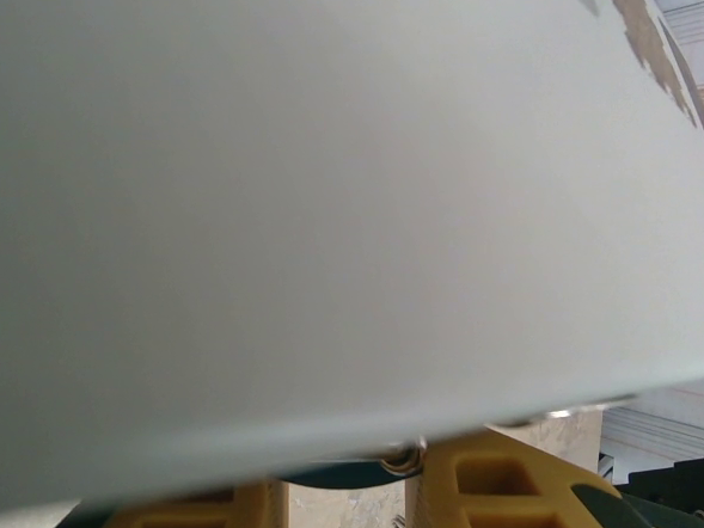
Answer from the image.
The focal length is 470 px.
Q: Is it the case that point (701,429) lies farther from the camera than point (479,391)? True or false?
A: true
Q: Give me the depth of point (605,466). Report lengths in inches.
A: 25 in, roughly.
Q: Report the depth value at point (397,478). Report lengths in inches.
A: Point (397,478) sits about 3 in away.
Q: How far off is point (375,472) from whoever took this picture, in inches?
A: About 3 in.
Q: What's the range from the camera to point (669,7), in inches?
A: About 24 in from the camera.
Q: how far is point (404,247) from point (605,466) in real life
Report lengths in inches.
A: Approximately 28 in.
